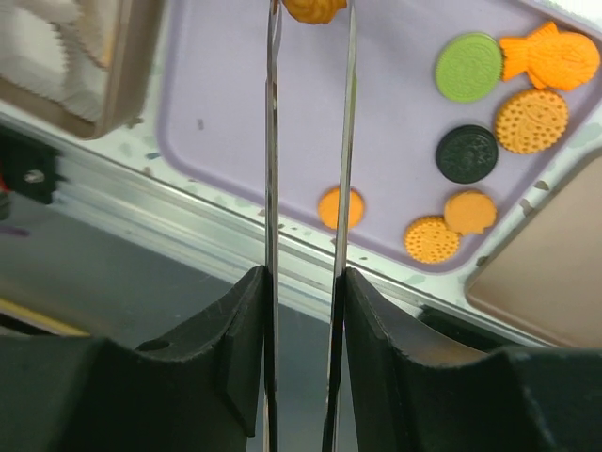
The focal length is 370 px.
Query: Measure the straight-line distance from the orange cookie at <531, 121> to the purple tray at <210, 136>. Answer in m. Answer in JSON.
Result: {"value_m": 0.256}
Query: Depth check: which is nearer the camera, the green disc at <471, 61> or the purple tray? Answer in JSON.
Result: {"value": "green disc"}
Query: Check whether the width of the orange cookie at <531, 121> is under 0.027 m. Answer in JSON.
Result: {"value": false}
Query: Would you say the green disc at <471, 61> is wider than 0.03 m? Answer in JSON.
Result: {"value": true}
